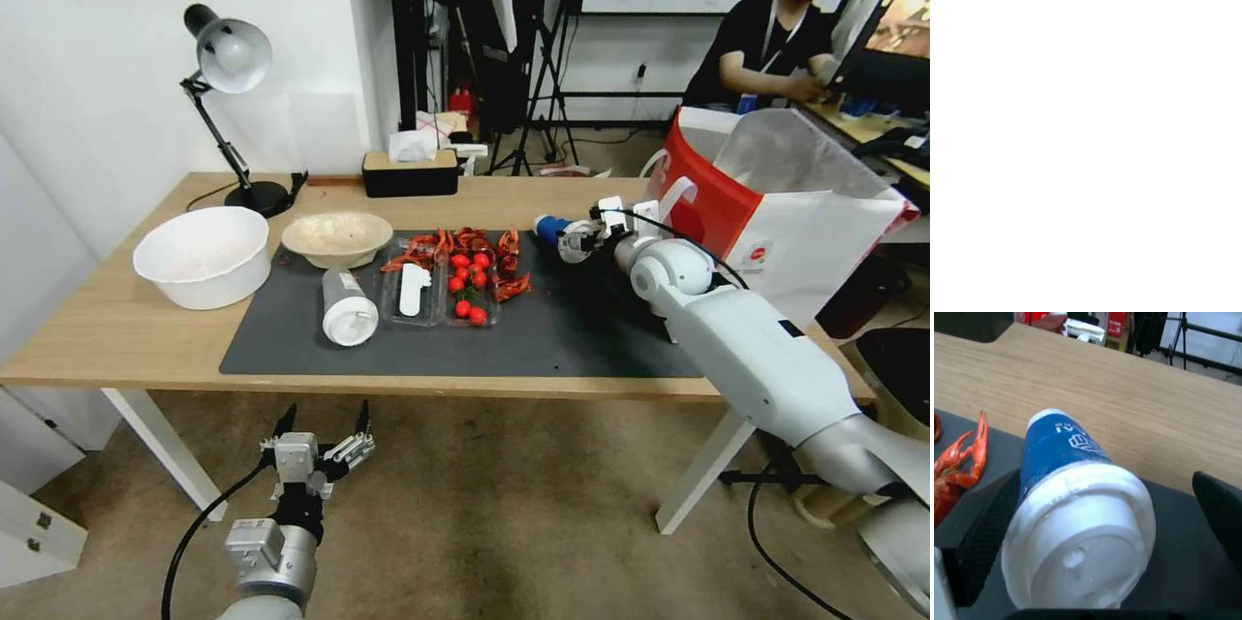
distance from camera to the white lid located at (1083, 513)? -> 9.7 cm
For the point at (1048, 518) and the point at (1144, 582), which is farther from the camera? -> the point at (1144, 582)
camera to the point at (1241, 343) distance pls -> 216.9 cm
